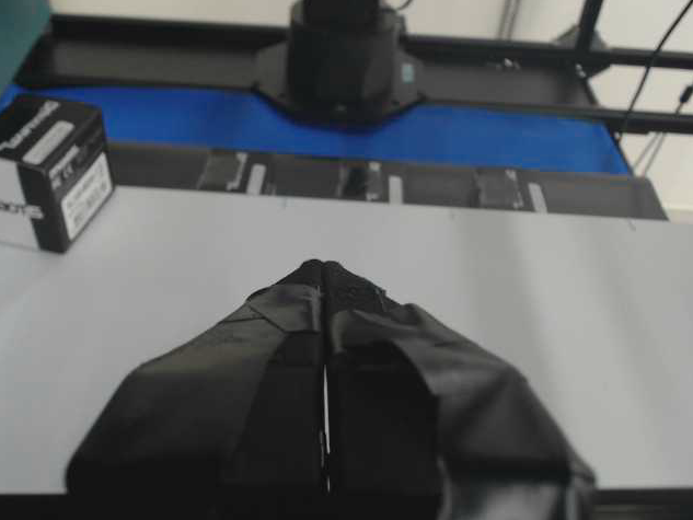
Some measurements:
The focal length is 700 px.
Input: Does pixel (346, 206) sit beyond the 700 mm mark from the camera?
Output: no
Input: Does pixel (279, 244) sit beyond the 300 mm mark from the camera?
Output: yes
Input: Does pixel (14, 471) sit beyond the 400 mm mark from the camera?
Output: no
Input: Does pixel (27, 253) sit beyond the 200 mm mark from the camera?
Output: yes
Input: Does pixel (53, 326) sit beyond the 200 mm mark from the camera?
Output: yes
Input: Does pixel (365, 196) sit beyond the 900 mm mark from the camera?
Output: no
